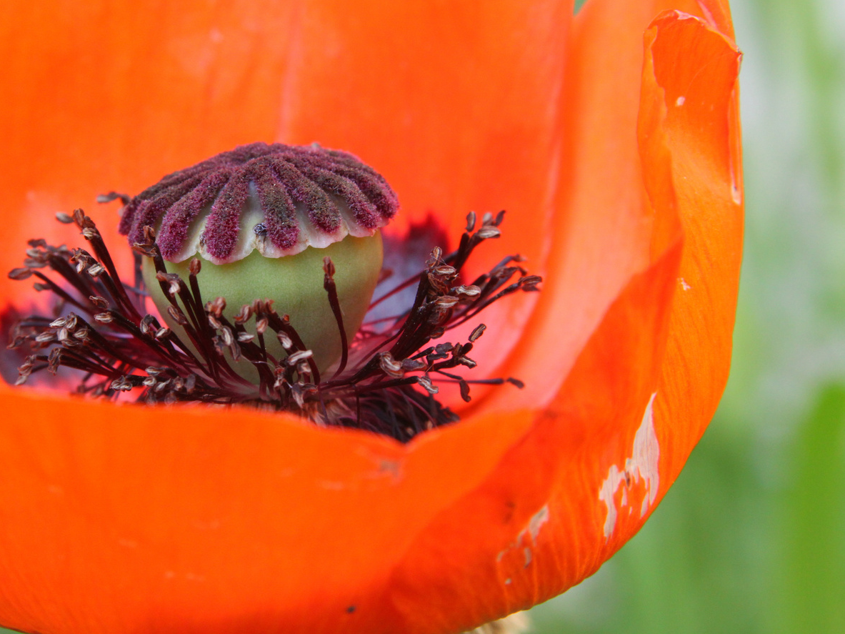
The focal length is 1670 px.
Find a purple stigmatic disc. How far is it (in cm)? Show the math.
Pixel: (262, 202)
Opposite edges: (123, 219), (391, 191)
Span in pixels = sqrt((391 - 123)**2 + (219 - 191)**2) = 269 px
True span ~ 2.1 cm
Depth = focal length * true span / span in pixels = 1670 * 2.1 / 269 = 13.0 cm
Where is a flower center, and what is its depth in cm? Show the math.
Pixel: (263, 296)
Opposite edges: (13, 278), (536, 287)
Span in pixels = sqrt((536 - 13)**2 + (287 - 278)**2) = 523 px
True span ~ 4.2 cm
Depth = focal length * true span / span in pixels = 1670 * 4.2 / 523 = 13.4 cm
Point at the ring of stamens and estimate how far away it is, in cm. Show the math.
Pixel: (217, 337)
Opposite edges: (13, 327), (518, 383)
Span in pixels = sqrt((518 - 13)**2 + (383 - 327)**2) = 508 px
True span ~ 4.2 cm
Depth = focal length * true span / span in pixels = 1670 * 4.2 / 508 = 13.8 cm
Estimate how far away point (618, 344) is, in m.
0.100
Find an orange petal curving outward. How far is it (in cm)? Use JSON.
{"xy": [79, 52], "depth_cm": 15.8}
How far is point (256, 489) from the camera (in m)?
0.093
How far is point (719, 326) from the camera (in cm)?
11.1
